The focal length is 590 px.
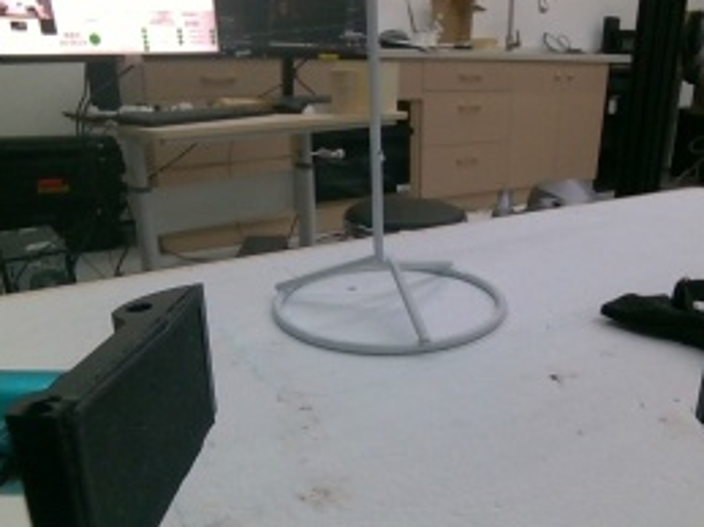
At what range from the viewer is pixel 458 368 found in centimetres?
27.4

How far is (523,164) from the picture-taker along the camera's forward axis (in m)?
3.263

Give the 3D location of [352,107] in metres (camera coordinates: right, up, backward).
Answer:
(0.003, 0.447, -1.709)

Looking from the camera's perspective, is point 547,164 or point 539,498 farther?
point 547,164

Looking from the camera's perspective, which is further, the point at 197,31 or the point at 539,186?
the point at 539,186

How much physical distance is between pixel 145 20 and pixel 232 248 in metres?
1.153

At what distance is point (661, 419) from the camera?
0.226m

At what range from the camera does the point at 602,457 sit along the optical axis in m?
0.205

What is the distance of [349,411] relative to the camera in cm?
24.2

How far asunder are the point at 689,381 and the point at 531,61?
3.166 meters

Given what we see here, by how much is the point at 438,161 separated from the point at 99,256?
1.656 metres

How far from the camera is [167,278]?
0.412 meters

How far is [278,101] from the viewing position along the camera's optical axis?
177.9 centimetres

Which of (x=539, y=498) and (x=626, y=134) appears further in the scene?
(x=626, y=134)

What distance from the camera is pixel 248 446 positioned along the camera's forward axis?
8.66 inches

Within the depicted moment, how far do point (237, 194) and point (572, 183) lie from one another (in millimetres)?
1436

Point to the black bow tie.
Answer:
(670, 311)

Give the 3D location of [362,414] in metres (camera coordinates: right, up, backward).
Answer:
(0.005, -0.061, -0.238)
